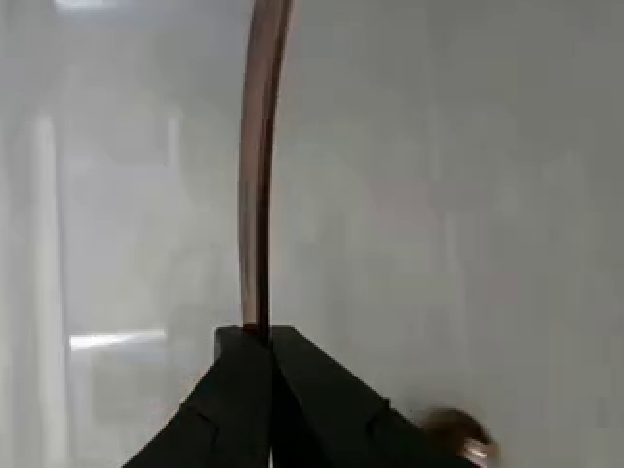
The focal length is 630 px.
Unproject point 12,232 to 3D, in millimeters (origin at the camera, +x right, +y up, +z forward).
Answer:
(-130, 1, 255)

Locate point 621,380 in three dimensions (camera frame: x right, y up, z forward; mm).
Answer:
(133, -64, 292)

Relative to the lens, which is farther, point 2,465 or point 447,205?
point 447,205

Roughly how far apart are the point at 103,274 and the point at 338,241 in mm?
104

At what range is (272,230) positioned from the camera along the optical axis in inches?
10.91

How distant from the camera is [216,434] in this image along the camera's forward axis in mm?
67

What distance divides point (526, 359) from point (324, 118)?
13.8 centimetres

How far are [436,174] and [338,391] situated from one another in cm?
22.5

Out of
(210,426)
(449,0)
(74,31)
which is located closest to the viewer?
(210,426)

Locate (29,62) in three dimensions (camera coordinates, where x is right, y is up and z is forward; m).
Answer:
(-0.128, 0.078, 0.270)

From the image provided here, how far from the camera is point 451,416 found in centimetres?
27.1

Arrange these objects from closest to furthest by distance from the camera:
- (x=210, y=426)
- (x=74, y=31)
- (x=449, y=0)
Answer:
(x=210, y=426), (x=74, y=31), (x=449, y=0)

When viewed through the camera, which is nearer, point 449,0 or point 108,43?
point 108,43

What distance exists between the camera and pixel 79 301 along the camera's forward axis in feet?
0.84

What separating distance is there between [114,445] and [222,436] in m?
0.20

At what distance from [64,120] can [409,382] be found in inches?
7.49

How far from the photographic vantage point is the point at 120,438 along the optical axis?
0.813 ft

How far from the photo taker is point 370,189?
0.29m

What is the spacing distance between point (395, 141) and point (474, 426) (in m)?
0.13

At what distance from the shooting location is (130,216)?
0.27m

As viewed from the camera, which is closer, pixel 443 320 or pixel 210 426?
pixel 210 426

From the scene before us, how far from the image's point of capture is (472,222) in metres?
0.29

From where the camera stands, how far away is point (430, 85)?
303 millimetres
